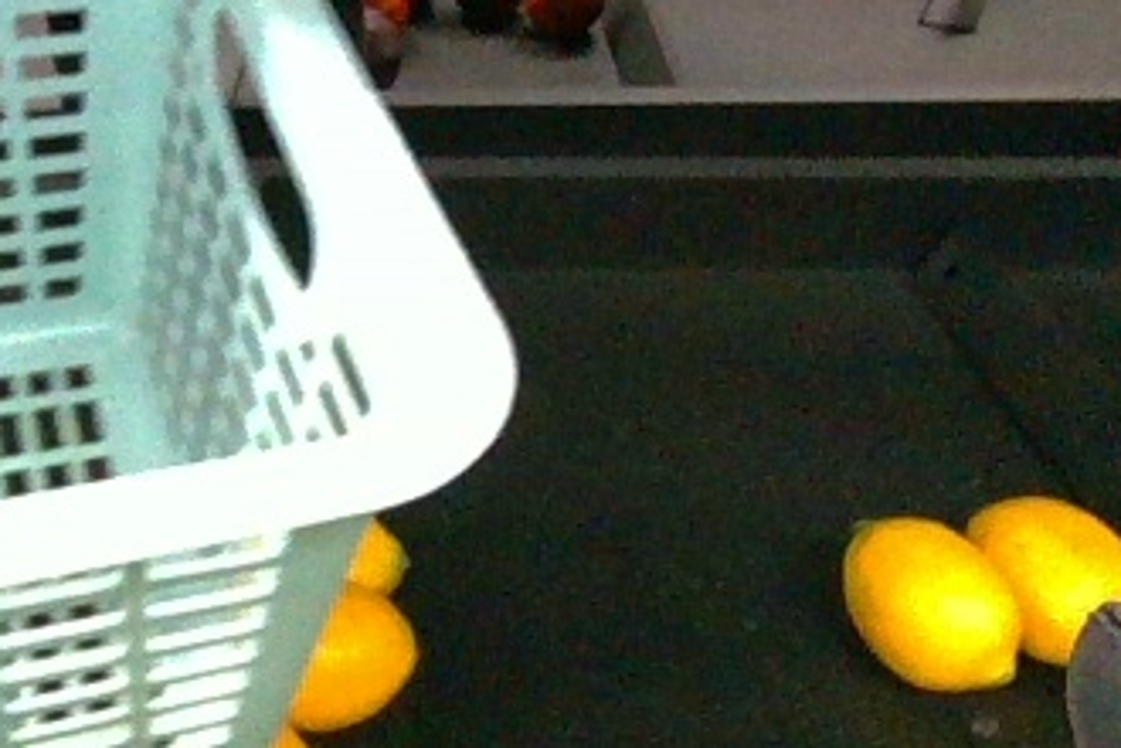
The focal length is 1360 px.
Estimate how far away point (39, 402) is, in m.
0.481
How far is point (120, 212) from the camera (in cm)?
47.8
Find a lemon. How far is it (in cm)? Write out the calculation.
Pixel: (932, 610)
Endpoints: (930, 521), (930, 688)
Size in pixels = 688 - 521 = 167 px
True size: about 7.7 cm
Depth = focal length * true size / size in pixels = 1360 * 7.7 / 167 = 62.7 cm
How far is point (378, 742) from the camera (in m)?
0.574
